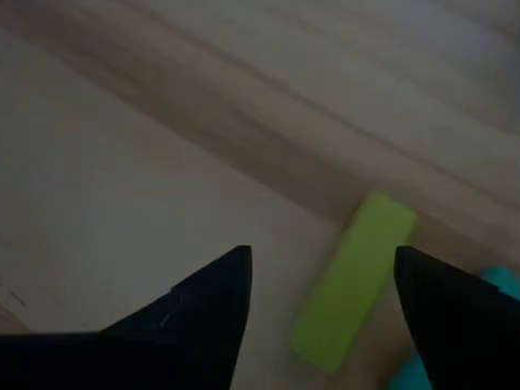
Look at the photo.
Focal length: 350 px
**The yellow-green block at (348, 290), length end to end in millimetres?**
Estimated 75 millimetres.

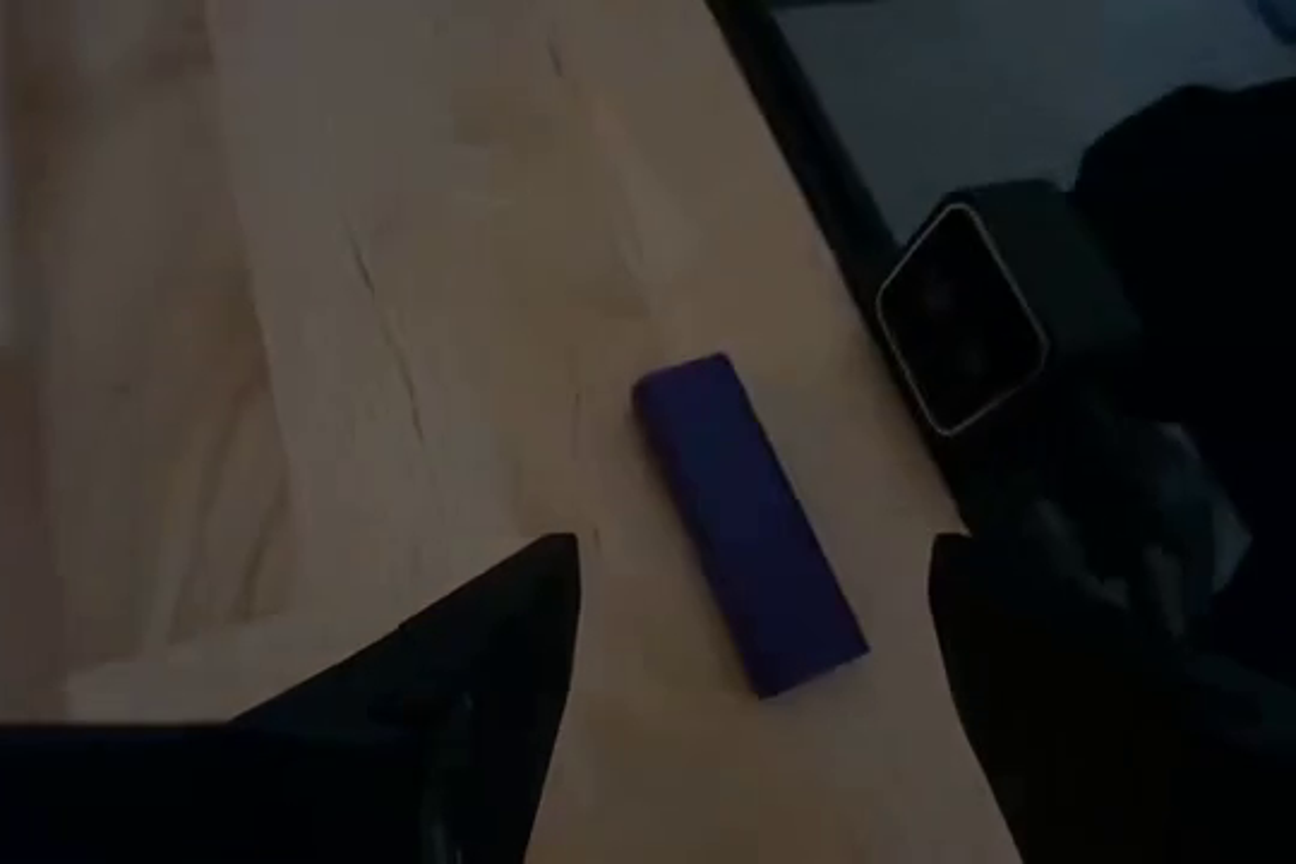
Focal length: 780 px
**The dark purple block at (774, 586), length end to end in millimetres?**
Estimated 76 millimetres.

